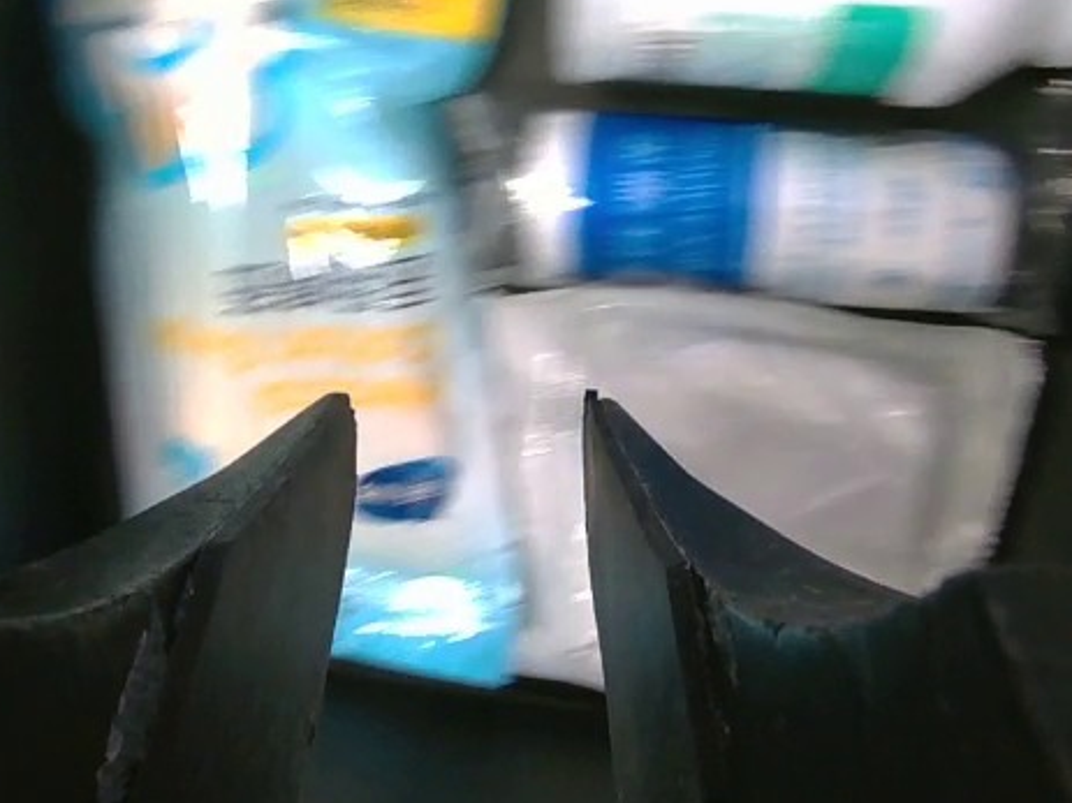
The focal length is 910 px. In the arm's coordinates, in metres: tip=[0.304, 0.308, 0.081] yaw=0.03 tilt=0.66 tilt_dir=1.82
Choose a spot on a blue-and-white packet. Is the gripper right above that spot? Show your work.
Blue-and-white packet: pixel (285, 216)
Spot straight below the gripper: (512, 341)
Gap right in the image ≈ -0.042 m
Gap up in the image ≈ 0.028 m
Image right, in the arm's axes = (cos(yaw), sin(yaw)) = (cos(0.03), sin(0.03)) = (1.000, 0.030)
Image up, in the arm's axes = (-sin(yaw), cos(yaw)) = (-0.030, 1.000)
Move = gap right * image right + gap up * image up = -0.042 * (1.000, 0.030) + 0.028 * (-0.030, 1.000) = (-0.043, 0.027) m
New position = tip + move = (0.304, 0.308) + (-0.043, 0.027) = (0.261, 0.335) m
Distance to move = sqrt((-0.043)^2 + 0.027^2) = 0.051 m
Lined up (within 0.02 m)? 0.051 >= 0.02, so no
